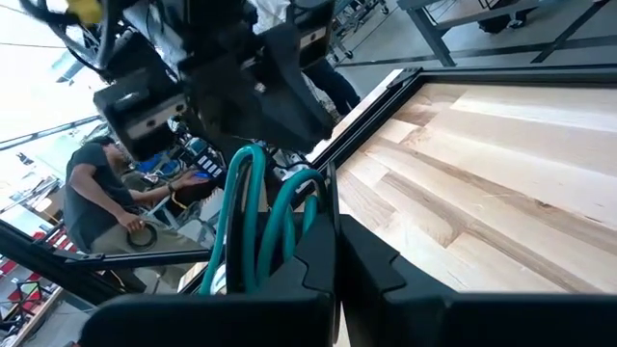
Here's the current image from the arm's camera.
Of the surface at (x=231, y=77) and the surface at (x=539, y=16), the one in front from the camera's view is the surface at (x=231, y=77).
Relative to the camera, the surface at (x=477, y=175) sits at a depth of 0.35 m.
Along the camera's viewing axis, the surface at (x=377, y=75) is 3.32 m out.
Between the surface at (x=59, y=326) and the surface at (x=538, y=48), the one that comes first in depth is the surface at (x=538, y=48).
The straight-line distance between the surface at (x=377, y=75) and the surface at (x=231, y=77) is 3.36 m.
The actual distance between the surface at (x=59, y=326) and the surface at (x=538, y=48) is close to 4.37 m.
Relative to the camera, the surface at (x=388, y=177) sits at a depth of 0.47 m.
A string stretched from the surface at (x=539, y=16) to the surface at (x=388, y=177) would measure 2.19 m.
